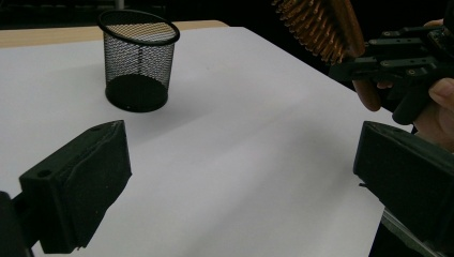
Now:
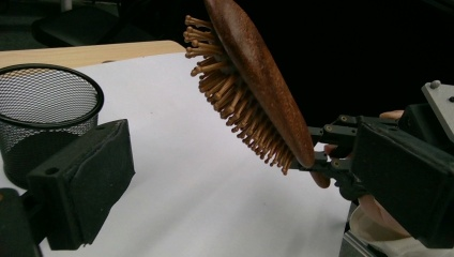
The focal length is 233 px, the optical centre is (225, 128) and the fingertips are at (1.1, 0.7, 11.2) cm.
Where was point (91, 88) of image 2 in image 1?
[168, 27]
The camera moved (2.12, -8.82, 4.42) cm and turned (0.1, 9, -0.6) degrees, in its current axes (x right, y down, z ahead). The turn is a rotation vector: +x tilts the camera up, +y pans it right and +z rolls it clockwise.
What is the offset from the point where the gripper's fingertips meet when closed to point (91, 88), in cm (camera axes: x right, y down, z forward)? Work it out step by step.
In image 1: (168, 27)
Lens distortion: small
Corrected for the turn = (168, 27) rotated by (-0.1, -9, 0.6) degrees = (129, 21)
Parallax in y = 21 - 88 = -67 px
Pixels from centre = 21 - 128 = -107 px
Depth = (focal length * move down - pixels from centre * move ahead) / parallax = (233 * (-8.82) - (-107) * 4.42) / (-67) = (-2055.06 - (-472.94)) / (-67) = -1582.12 / (-67) = 23.6 cm
Right of the camera ≈ -13.7 cm
Down from the camera ≈ -4.1 cm
From the fingertips = (right, down, depth) - fingertips = (-13.7, -4.1, 23.6) - (1.1, 0.7, 11.2) = (-14.8, -4.8, 12.4) cm
Would the fingertips close on that exact spot? no
